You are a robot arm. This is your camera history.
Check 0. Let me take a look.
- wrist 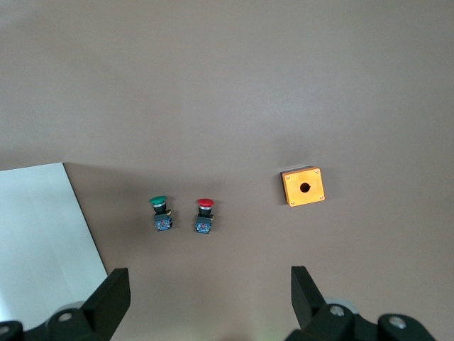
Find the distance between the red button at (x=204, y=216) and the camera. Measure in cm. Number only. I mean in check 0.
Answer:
65.3
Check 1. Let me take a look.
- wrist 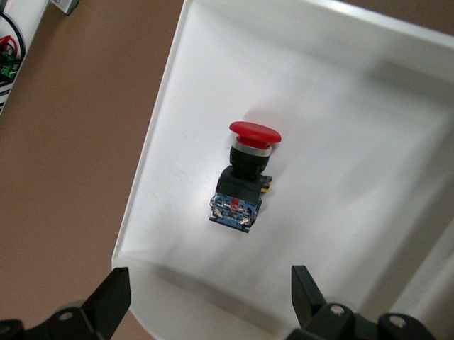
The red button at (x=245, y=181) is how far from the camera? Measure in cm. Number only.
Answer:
20.4
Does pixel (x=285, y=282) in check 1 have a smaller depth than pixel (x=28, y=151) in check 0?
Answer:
Yes.
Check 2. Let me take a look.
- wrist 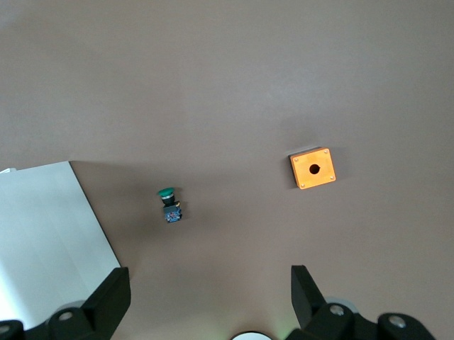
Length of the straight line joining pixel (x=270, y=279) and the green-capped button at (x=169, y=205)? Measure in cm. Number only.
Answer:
31.8
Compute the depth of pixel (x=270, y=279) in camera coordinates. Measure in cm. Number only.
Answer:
69.5
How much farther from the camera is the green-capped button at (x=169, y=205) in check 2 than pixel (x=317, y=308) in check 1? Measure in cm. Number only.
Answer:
53.4
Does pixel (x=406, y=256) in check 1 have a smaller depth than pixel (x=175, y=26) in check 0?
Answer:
Yes.
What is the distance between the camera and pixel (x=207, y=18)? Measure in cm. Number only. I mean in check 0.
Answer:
61.8
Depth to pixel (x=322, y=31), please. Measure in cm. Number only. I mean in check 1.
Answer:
19.4
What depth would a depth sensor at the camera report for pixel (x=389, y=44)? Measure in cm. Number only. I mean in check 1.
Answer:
18.5
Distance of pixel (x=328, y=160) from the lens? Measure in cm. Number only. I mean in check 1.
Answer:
21.7
